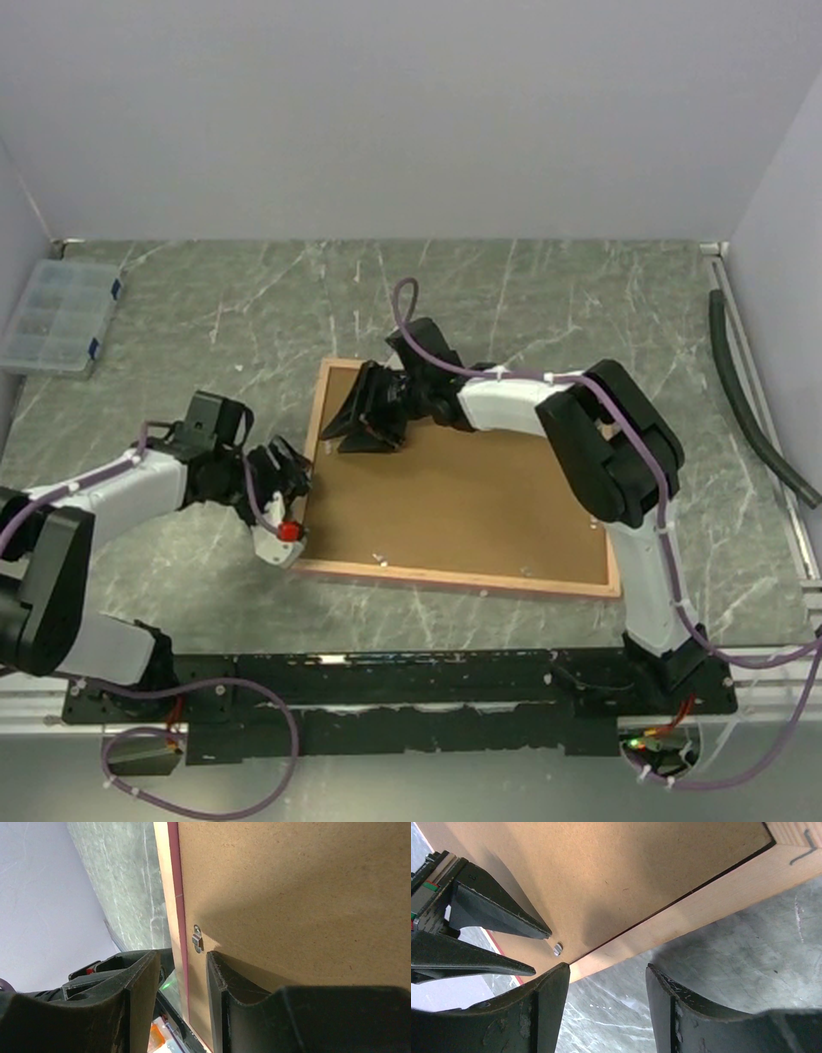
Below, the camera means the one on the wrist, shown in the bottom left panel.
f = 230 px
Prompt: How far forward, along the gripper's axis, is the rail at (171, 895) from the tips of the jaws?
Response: Approx. 1.2 in

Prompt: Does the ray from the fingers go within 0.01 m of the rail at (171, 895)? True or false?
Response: False

